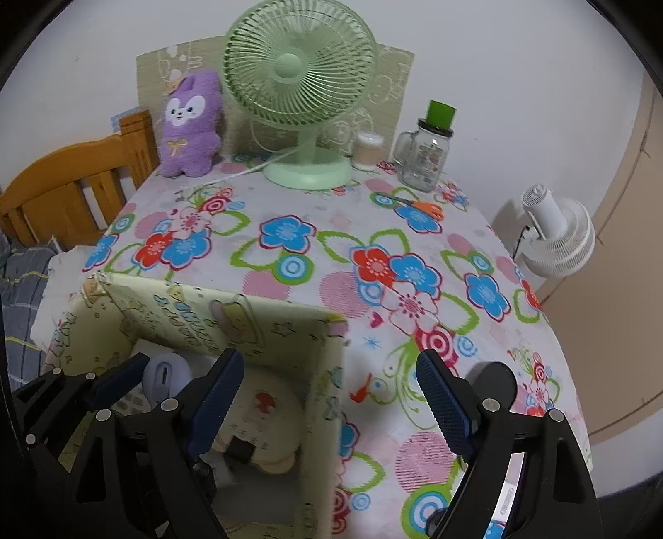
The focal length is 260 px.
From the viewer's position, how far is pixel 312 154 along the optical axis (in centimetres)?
42.4

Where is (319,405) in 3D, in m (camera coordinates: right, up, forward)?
(-0.005, -0.062, 0.119)

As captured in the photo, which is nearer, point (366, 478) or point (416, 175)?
point (366, 478)

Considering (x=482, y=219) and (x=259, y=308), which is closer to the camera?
(x=259, y=308)

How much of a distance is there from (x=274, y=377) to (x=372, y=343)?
0.334 feet

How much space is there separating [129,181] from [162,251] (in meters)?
0.412

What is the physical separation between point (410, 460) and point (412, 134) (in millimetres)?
504

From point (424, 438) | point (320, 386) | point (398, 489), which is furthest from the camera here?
point (424, 438)

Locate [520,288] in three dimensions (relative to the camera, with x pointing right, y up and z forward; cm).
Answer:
(30.5, -0.7, 32.3)

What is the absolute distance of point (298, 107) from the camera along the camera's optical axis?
0.910 ft

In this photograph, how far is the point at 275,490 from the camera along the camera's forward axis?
13.9 centimetres

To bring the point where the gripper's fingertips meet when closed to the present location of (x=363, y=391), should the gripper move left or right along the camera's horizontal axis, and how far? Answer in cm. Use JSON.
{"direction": "right", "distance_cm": 2.9}

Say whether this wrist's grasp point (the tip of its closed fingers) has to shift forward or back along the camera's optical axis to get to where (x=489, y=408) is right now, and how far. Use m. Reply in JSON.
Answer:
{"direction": "back", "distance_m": 0.066}

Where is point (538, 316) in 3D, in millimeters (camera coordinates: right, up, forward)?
(320, -50, 290)

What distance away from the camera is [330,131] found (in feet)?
1.604

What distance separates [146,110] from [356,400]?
2.179 feet

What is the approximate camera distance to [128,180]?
0.464 m

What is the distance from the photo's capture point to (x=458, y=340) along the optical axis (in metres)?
0.250

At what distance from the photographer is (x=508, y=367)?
21.1 centimetres

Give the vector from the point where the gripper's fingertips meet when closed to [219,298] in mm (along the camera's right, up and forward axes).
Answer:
(-65, 28, 9)

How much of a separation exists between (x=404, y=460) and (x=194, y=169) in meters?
0.536

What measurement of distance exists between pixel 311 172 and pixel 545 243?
68.1 cm

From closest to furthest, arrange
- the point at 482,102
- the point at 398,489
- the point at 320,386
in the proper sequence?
1. the point at 320,386
2. the point at 398,489
3. the point at 482,102

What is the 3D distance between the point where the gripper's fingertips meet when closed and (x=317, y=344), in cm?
2.7

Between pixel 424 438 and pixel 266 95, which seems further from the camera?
pixel 266 95

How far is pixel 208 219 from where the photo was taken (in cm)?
33.3

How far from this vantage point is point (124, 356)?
16.4 centimetres
